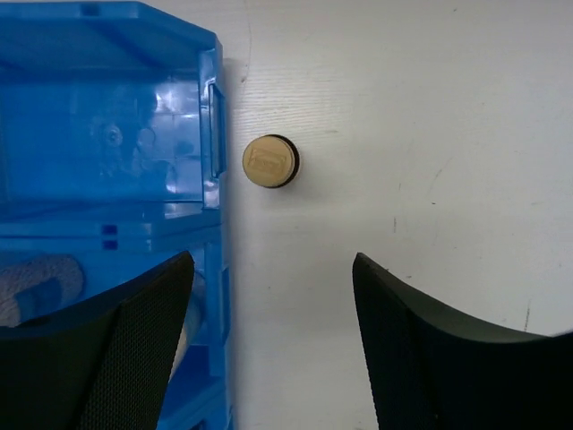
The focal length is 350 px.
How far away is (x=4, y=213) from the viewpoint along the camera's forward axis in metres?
0.292

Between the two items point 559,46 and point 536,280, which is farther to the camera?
point 536,280

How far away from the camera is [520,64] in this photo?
1.055 ft

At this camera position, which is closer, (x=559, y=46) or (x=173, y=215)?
(x=173, y=215)

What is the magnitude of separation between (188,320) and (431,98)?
295mm

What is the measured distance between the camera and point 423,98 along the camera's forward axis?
328mm

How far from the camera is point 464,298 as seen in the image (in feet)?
1.176

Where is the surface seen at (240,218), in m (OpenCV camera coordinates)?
(-0.046, -0.002, 0.350)

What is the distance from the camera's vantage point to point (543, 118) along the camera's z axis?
1.078ft

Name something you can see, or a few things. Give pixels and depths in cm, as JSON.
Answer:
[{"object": "bin wall", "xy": [210, 134], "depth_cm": 28.4}]

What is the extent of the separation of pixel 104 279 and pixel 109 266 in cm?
1.6

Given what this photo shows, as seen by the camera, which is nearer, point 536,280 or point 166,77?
point 166,77

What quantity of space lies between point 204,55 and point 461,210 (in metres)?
0.274

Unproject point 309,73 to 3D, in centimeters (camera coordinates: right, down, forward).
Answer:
(2.1, -13.7, 32.7)

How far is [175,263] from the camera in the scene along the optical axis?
5.07 inches

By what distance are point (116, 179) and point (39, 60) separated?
0.117 metres

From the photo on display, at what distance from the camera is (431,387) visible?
6.7cm

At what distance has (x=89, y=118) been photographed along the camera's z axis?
0.335 metres
